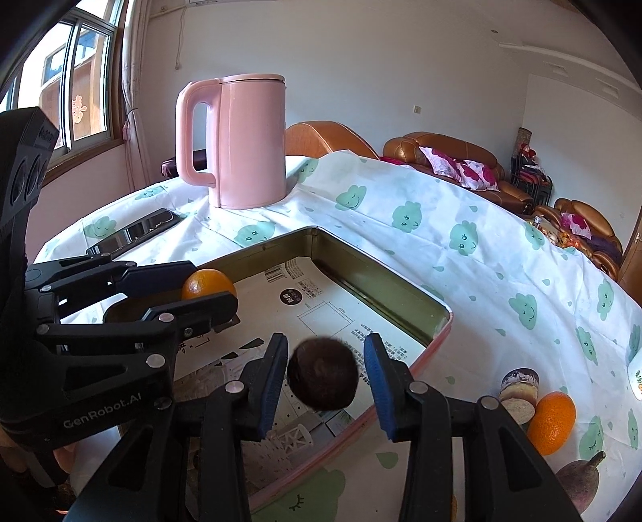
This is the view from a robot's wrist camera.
Operator: Say the depth of pixel x=326, y=218. A rough figure will do. Say it as you would aloud.
Robot: Three hundred twenty-five millimetres
Operator: How far from the camera would you say pixel x=469, y=323 is? A rough figure will do. Say it as you would aloud.
Robot: Two hundred millimetres
Operator: Is pixel x=353, y=430 at less than 200 millimetres from the camera? Write 1 for yes and 0 for no.
Robot: 1
